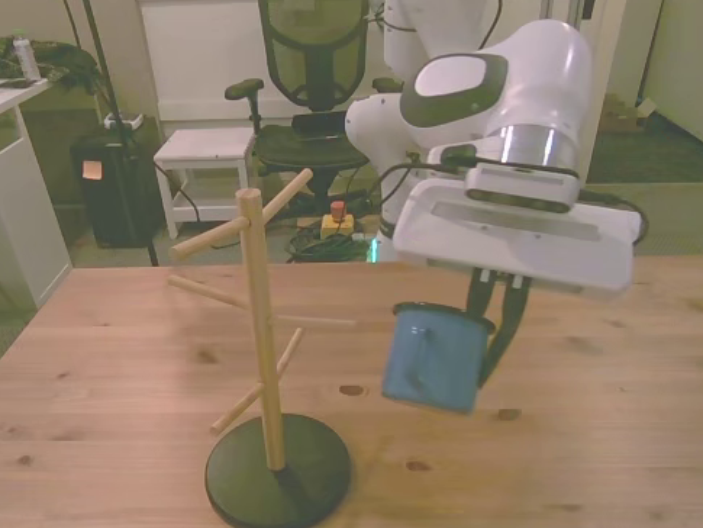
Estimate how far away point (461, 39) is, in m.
0.68
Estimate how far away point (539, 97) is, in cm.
50.2
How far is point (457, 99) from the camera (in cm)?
52.6
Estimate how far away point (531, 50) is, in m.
0.52
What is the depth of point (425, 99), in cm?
54.2
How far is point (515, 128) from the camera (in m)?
0.50
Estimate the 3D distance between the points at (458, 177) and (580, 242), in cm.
11.7
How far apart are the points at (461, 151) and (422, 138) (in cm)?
6.7
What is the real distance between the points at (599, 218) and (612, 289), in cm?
6.2
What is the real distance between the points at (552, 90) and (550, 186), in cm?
8.8
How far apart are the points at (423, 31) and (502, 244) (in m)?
0.35
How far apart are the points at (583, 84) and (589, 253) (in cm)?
15.8
